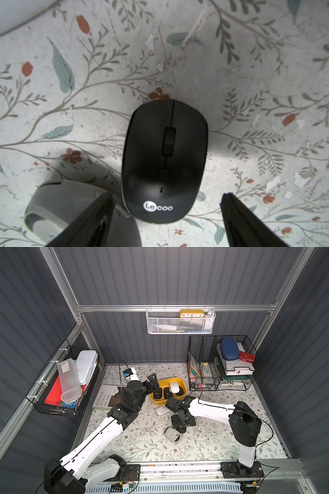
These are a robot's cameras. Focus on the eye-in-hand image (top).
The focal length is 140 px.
please estimate depth for the black mouse at column 165, row 157
I need it in inches. Digits only.
3.5

What distance separates pixel column 111, row 236 from the camera (inches)? Digits only.
4.1

Of pixel column 132, row 237 and pixel column 178, row 231, which one is farther from the camera?
pixel column 178, row 231

Pixel column 105, row 126: less than 2 inches from camera?
No

